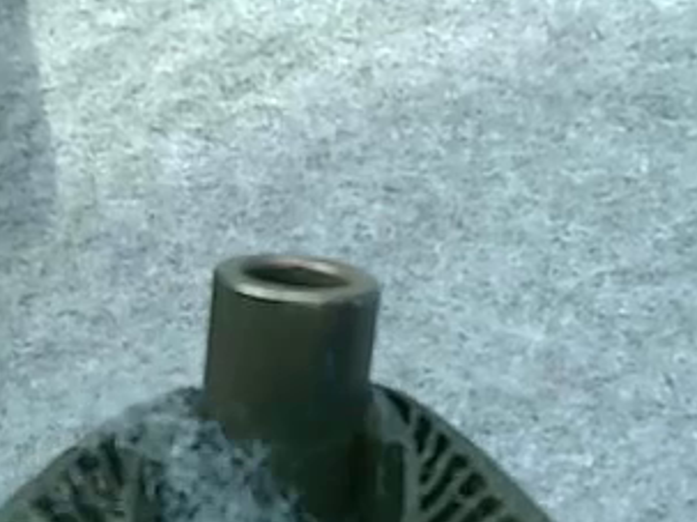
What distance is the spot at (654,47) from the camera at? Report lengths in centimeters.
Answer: 21.0 cm
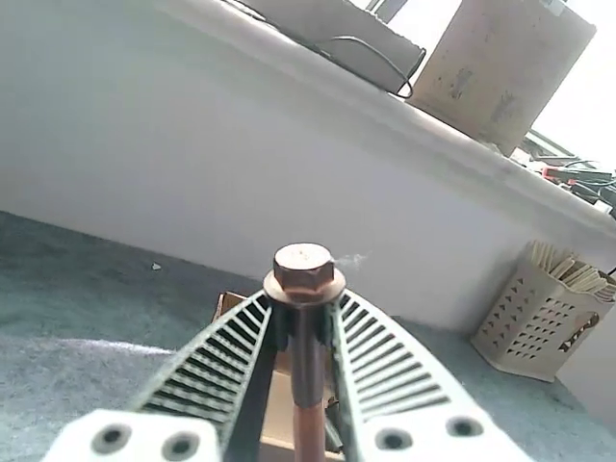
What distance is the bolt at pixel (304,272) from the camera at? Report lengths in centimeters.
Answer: 11.8 cm
